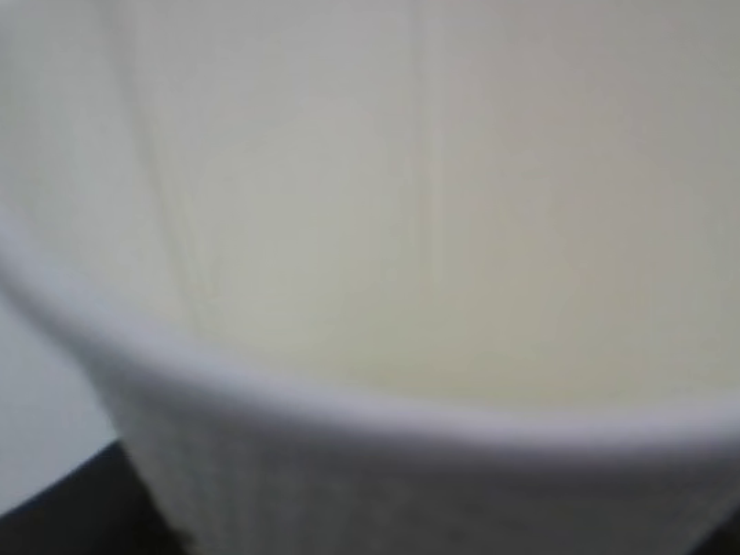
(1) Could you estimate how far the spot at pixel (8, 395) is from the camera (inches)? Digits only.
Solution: 12.8
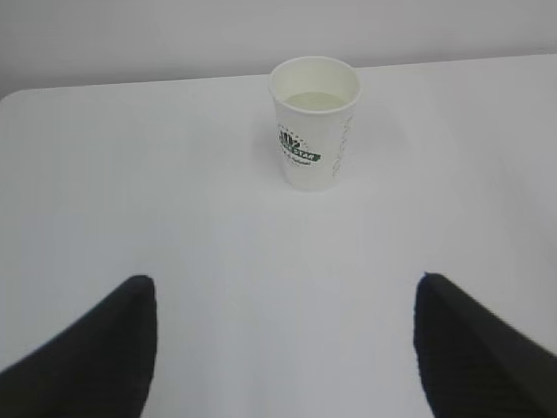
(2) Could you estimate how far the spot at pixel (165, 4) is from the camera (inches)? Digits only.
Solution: 23.4
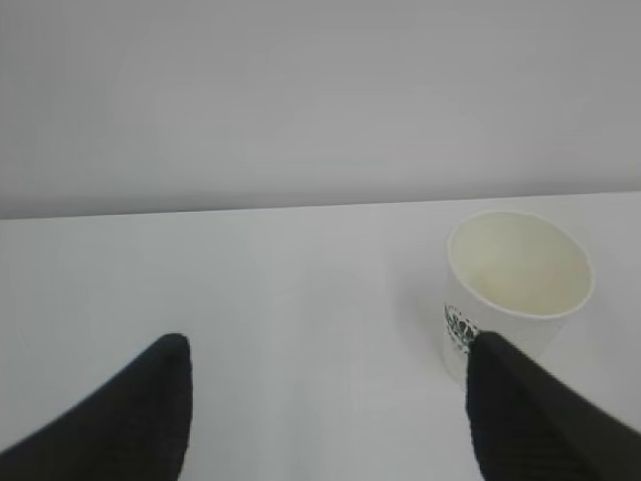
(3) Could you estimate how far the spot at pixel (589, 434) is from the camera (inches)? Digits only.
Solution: 3.1
